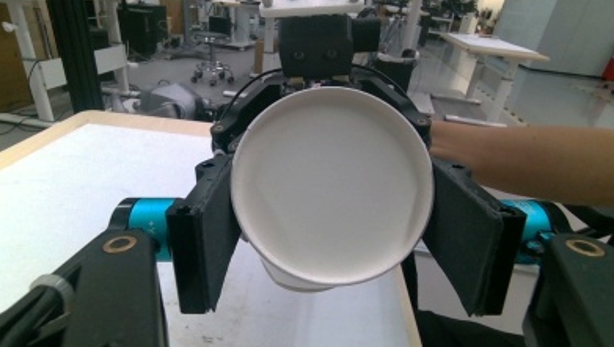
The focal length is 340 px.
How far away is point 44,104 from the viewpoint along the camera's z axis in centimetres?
186.6

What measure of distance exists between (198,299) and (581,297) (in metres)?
0.070

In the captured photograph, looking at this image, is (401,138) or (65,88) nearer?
(401,138)

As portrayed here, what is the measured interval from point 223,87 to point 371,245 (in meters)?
3.151

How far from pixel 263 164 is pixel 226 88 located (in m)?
3.102

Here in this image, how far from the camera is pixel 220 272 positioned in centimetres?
8.3

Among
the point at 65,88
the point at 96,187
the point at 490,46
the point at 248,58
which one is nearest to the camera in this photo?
the point at 96,187

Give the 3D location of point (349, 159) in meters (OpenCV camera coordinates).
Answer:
(0.011, -0.004, 0.092)

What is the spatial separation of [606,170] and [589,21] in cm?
565.6

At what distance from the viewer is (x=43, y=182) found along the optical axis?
422 mm

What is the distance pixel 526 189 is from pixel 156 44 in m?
4.119

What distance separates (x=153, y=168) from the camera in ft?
1.590

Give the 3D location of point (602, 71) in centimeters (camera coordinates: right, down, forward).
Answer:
(402.6, -139.4, 473.6)

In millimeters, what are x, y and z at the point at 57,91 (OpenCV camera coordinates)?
(-1705, -559, 2274)

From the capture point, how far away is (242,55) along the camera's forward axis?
13.785 ft

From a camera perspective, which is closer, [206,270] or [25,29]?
[206,270]

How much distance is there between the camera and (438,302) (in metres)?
1.146

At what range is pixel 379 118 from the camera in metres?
0.091

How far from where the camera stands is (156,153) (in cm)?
52.7

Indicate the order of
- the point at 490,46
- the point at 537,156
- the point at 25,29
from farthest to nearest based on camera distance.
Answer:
the point at 490,46, the point at 25,29, the point at 537,156

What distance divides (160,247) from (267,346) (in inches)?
8.85

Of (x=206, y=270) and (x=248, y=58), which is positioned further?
(x=248, y=58)

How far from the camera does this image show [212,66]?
333.7 cm
